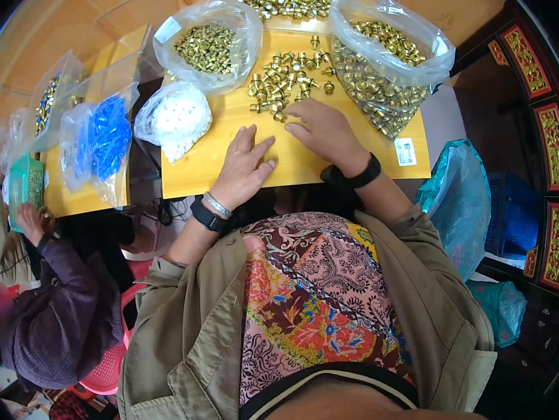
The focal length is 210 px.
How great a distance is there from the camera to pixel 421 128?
1.283 ft

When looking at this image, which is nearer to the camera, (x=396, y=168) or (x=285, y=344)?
(x=285, y=344)

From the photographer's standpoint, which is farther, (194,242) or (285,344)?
(194,242)

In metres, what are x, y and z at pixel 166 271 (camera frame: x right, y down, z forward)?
(-0.179, 0.096, 0.296)

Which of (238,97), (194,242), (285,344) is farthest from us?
(238,97)

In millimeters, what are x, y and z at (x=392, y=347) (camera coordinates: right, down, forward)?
(92, 108, 127)

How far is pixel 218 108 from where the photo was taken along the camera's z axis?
399 millimetres

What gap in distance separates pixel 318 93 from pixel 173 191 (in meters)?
0.371

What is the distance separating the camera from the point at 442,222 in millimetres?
643

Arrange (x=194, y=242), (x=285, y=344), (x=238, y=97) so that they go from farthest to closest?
(x=238, y=97)
(x=194, y=242)
(x=285, y=344)

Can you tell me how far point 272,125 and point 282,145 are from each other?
0.046 meters

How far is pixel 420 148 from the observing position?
393mm

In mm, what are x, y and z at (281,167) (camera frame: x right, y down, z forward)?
(4, -81, 403)

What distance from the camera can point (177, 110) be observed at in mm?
347

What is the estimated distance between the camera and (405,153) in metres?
0.396

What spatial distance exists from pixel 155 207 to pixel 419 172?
3.318 ft

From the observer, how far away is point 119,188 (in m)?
0.410

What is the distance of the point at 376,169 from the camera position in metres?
0.306

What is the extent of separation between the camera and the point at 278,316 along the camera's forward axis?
179mm

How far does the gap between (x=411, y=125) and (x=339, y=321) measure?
43.9 centimetres

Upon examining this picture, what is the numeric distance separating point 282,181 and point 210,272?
0.765ft

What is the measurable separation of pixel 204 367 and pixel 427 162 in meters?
0.529

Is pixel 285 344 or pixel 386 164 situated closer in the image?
pixel 285 344
